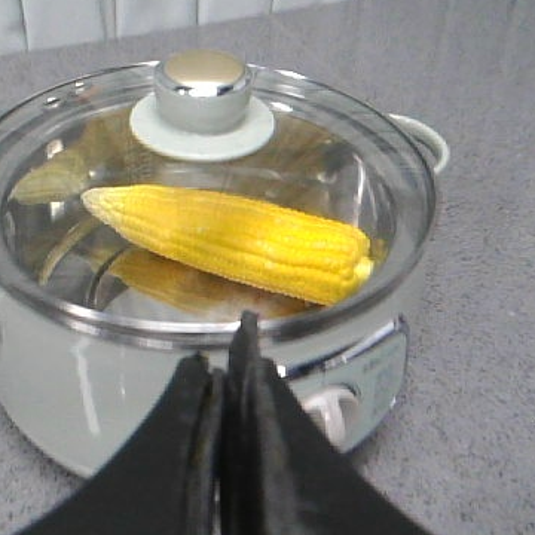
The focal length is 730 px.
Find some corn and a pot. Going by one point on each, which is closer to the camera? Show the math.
Corn: pixel (268, 245), depth ~ 37.1 cm
Pot: pixel (82, 318), depth ~ 29.5 cm
Comparison: 29.5 < 37.1
Closer: pot
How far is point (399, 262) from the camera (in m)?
0.331
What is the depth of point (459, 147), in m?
0.654
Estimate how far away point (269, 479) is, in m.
0.083
